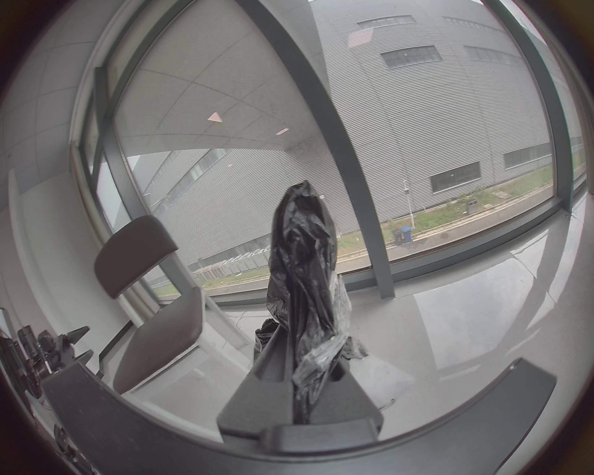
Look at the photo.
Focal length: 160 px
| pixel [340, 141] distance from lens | 0.291 m. |
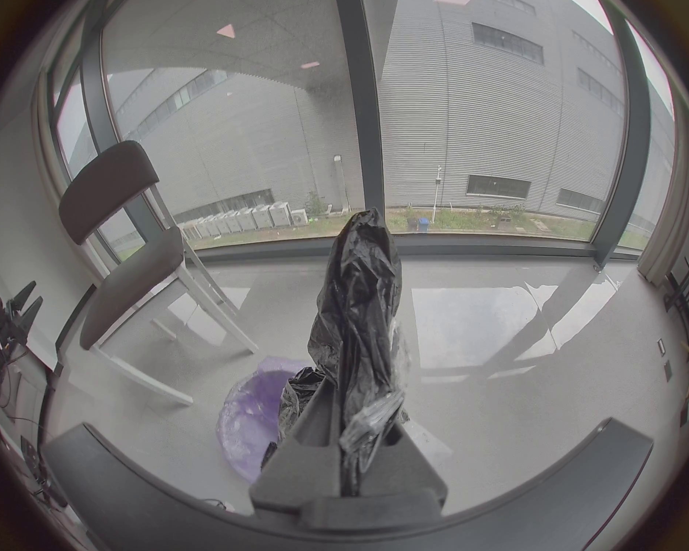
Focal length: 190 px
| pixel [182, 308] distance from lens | 0.815 m. |
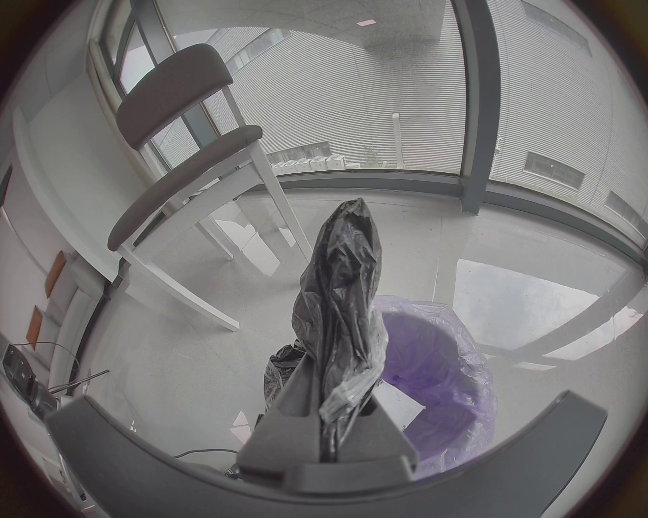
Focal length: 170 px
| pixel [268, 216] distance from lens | 0.877 m. |
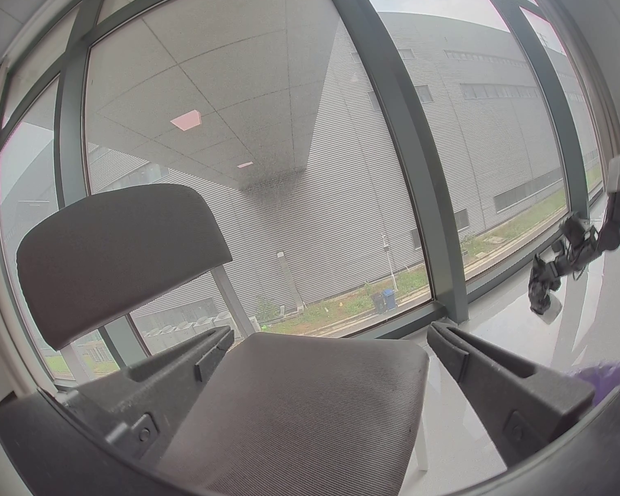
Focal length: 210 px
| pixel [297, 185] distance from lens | 0.856 m. |
